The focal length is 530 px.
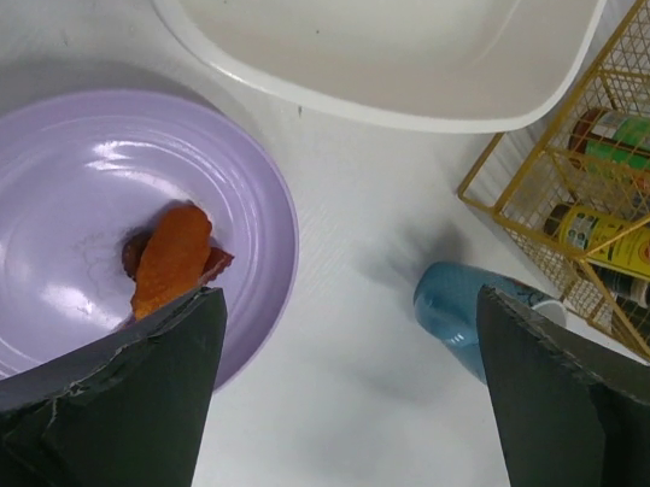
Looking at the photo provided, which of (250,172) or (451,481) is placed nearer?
(250,172)

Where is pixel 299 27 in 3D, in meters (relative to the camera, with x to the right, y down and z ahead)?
(-0.014, -0.123, 0.295)

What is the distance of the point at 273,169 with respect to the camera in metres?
0.297

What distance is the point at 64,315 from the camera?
0.948 ft

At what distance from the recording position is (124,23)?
0.254m

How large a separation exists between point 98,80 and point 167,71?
3.4cm

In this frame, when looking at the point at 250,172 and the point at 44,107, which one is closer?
the point at 44,107

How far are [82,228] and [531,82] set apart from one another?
28.3 centimetres

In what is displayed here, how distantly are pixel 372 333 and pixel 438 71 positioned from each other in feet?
0.694

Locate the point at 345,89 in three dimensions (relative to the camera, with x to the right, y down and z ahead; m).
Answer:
(0.010, -0.076, 0.258)

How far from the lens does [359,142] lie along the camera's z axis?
0.353 m

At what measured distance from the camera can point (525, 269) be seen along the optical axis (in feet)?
1.697

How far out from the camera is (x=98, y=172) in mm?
268

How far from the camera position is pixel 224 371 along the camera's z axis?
34.0cm

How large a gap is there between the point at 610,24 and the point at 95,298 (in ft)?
1.462

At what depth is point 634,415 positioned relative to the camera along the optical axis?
0.207 ft

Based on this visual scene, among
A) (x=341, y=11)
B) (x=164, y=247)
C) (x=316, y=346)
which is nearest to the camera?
(x=164, y=247)

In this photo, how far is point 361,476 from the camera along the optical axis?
1.652ft

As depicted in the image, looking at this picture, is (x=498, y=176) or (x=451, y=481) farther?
(x=451, y=481)

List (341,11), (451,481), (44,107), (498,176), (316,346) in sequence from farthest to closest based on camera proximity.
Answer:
(451,481) > (498,176) > (316,346) > (341,11) > (44,107)

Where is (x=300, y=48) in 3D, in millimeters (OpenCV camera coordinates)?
(-14, -112, 300)

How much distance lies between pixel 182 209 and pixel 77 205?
0.052 metres

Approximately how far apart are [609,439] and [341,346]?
0.356 meters
